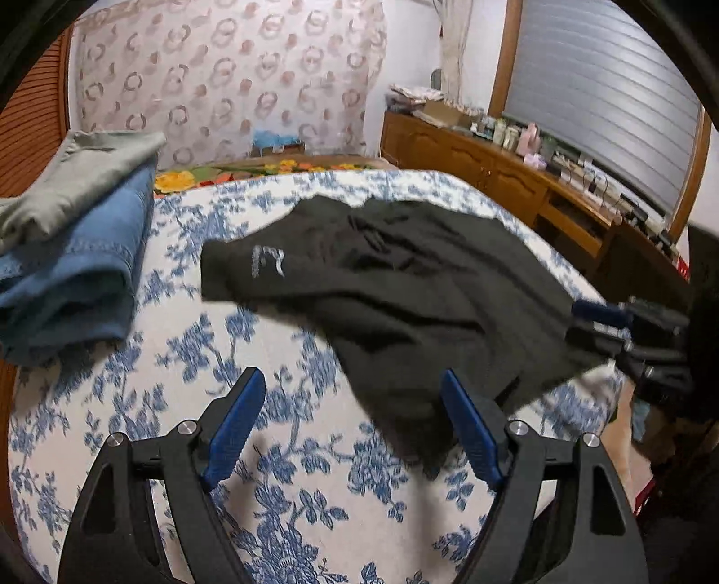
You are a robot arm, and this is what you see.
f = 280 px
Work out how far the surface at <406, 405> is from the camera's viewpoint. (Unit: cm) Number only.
13.6

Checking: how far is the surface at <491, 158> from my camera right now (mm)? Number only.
1216

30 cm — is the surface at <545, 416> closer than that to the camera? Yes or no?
Yes

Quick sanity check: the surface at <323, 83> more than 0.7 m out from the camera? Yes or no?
Yes

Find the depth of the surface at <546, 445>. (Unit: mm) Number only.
57

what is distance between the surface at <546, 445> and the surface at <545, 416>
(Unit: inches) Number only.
5.3

